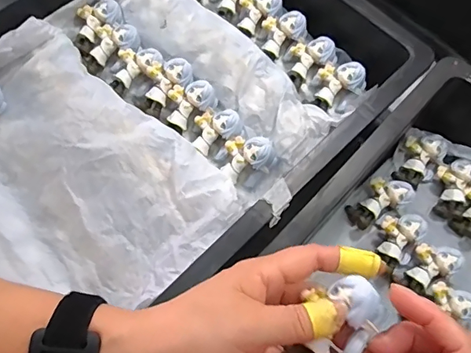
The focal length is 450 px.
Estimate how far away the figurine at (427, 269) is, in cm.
39.3
